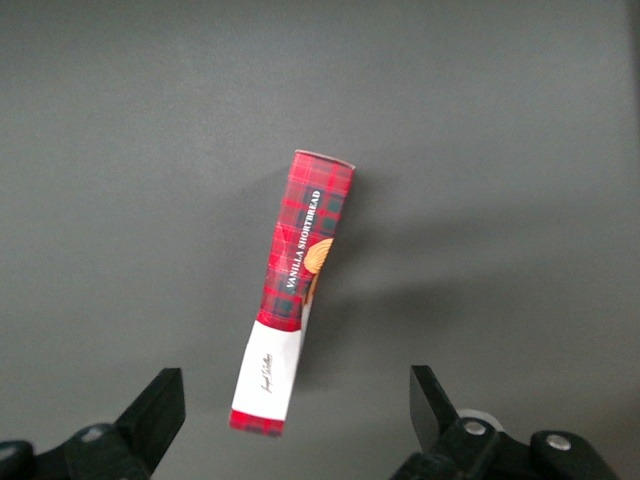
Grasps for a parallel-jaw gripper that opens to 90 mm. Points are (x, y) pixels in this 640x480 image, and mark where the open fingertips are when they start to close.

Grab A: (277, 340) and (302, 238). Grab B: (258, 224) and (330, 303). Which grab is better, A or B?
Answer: B

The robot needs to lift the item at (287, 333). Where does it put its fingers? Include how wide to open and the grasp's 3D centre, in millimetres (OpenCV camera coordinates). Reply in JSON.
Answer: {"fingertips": [[251, 287], [324, 306]], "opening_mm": 57, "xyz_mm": [-26, 39, 291]}

